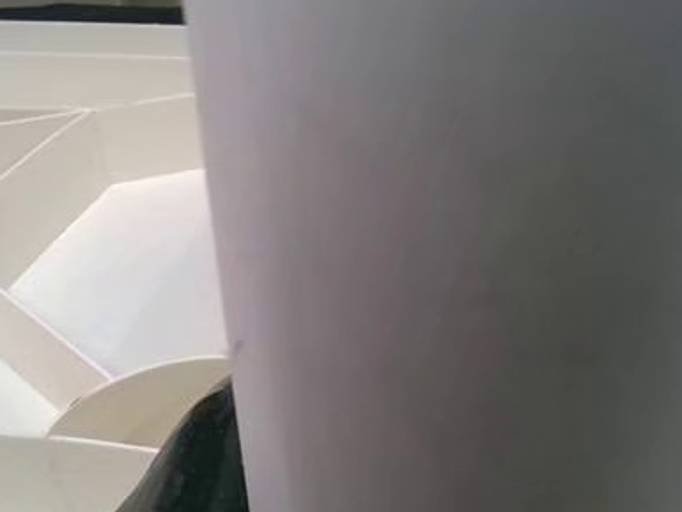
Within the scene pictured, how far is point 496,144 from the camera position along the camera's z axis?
0.045m

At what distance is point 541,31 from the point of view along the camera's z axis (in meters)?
0.042

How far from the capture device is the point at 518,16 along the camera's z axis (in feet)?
0.138

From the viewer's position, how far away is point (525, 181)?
0.151ft

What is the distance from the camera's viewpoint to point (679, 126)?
4.4cm

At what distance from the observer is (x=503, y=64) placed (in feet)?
0.142
